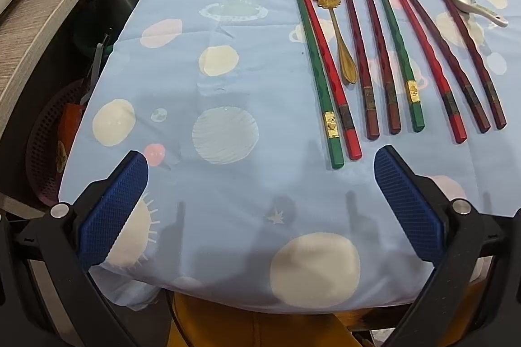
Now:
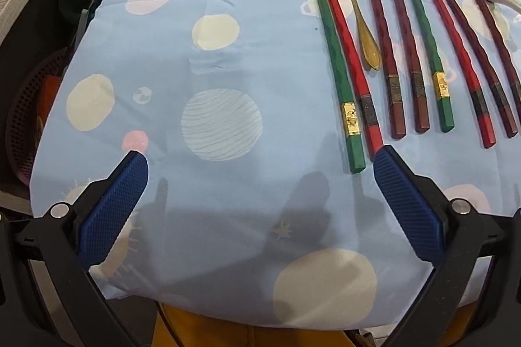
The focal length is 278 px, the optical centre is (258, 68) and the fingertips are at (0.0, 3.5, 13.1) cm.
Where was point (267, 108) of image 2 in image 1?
[262, 120]
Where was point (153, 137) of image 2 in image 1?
[169, 148]
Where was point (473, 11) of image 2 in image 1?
[447, 24]
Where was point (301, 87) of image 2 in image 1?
[290, 101]
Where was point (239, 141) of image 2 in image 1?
[239, 148]
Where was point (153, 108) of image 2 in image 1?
[168, 125]
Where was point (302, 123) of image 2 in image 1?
[291, 131]
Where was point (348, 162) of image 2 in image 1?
[329, 160]
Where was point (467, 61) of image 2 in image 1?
[438, 68]
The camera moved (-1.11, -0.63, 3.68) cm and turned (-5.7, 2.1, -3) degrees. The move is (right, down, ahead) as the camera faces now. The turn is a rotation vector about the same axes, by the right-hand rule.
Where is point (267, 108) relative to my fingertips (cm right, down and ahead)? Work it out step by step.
Match in image 1: (262, 120)
Lens distortion: small
Corrected for the turn = (262, 120) rotated by (5.7, -2.1, 3) degrees = (250, 92)
Shift in x = 250 - 267 = -17 px
Pixels from centre = 250 - 258 = -8 px
Depth = (focal length * move right - pixels from centre * move ahead) / shift = (278 * (-1.11) - (-8) * 3.68) / (-17) = (-308.58 - (-29.44)) / (-17) = -279.14 / (-17) = 16.4 cm
Right of the camera = (x - centre x) * depth / focal length = (267 - 258) * 16.4 / 278 = 0.5 cm
Down from the camera = (y - centre y) * depth / focal length = (108 - 68) * 16.4 / 278 = 2.4 cm
Offset = (right, down, depth) - fingertips = (0.5, 2.4, 16.4) - (0.0, 3.5, 13.1) = (0.5, -1.1, 3.3) cm
Would the fingertips close on that exact spot? no
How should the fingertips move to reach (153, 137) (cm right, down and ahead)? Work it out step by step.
Match in image 1: (169, 148)
Lens distortion: small
Corrected for the turn = (169, 148) rotated by (5.7, -2.1, 3) degrees = (156, 115)
Shift in y = 115 - 137 = -22 px
Pixels from centre = 115 - 68 = 47 px
Depth = (focal length * move down - pixels from centre * move ahead) / shift = (278 * (-0.63) - 47 * 3.68) / (-22) = (-175.14 - 172.96) / (-22) = -348.1 / (-22) = 15.8 cm
Right of the camera ≈ -6.5 cm
Down from the camera ≈ 4.3 cm
Offset = (right, down, depth) - fingertips = (-6.5, 4.3, 15.8) - (0.0, 3.5, 13.1) = (-6.5, 0.8, 2.7) cm
Would the fingertips close on that exact spot? no
